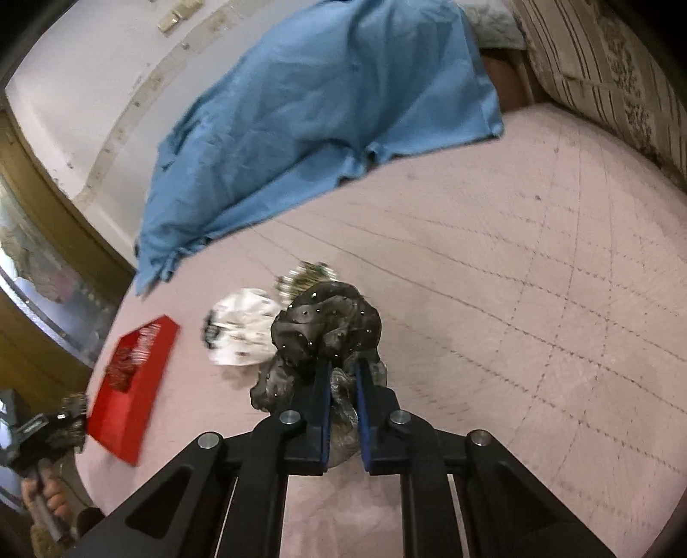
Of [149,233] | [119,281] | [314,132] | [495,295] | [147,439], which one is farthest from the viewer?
[119,281]

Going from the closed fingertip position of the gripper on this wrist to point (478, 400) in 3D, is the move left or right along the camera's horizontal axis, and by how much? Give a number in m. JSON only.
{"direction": "right", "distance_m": 0.079}

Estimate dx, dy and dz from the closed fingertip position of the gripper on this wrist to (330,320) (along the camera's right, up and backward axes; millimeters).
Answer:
(-5, 25, 5)

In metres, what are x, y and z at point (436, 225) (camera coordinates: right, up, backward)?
(0.092, 0.066, -0.233)

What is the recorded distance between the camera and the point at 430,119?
0.340 m

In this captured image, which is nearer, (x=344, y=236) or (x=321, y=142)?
(x=344, y=236)

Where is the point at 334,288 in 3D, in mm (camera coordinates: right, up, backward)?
(-3, 4, -135)

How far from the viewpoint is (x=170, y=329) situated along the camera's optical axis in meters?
0.353

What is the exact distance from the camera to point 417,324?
0.597 ft

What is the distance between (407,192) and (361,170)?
123 mm

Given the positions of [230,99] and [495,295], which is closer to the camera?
[495,295]

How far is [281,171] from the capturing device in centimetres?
44.9

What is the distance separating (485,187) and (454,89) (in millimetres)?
220

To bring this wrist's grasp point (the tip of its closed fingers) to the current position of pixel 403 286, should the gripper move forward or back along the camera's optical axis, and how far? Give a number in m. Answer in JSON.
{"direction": "forward", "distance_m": 0.081}

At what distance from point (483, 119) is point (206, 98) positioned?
775mm

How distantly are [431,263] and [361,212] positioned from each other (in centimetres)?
13.4

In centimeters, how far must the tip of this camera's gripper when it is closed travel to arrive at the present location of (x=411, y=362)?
6.1

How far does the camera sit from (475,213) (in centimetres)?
21.5

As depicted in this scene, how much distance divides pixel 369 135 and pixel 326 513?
19.68 inches

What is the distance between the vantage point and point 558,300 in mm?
130

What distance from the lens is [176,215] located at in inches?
20.75

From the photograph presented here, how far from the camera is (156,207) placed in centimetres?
60.7

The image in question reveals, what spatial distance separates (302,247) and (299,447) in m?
0.279

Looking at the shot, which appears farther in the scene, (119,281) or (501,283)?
(119,281)

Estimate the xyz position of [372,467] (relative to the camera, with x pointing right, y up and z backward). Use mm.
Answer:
(10, -50, -65)

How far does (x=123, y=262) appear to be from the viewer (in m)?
1.047

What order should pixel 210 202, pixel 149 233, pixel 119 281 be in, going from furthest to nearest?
pixel 119 281 → pixel 149 233 → pixel 210 202
